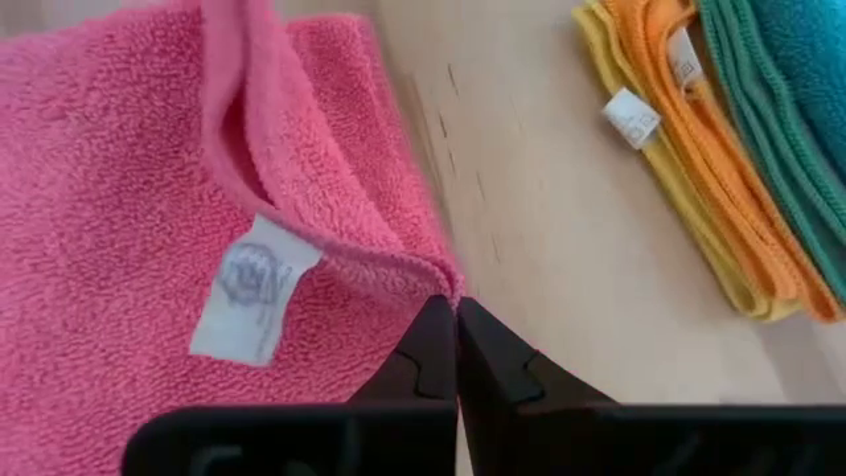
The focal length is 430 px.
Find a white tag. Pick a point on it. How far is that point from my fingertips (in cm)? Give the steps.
Where the fingertips would meet: at (462, 314), depth: about 10.9 cm
White tag: at (269, 258), depth: about 11.8 cm
Forward = object depth - fingertip depth = 11.8 - 10.9 = 0.9 cm
Right of the fingertips: about -5.2 cm
Down from the fingertips: about -1.4 cm
Distance = sqrt(forward^2 + right^2 + down^2) = sqrt(0.9^2 + (-5.2)^2 + (-1.4)^2) = 5.5 cm
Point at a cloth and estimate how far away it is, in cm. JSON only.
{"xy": [791, 164], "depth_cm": 15.0}
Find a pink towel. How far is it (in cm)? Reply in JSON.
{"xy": [194, 118], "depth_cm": 14.4}
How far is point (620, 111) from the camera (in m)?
0.173
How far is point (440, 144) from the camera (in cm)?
17.2
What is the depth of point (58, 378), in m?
0.129
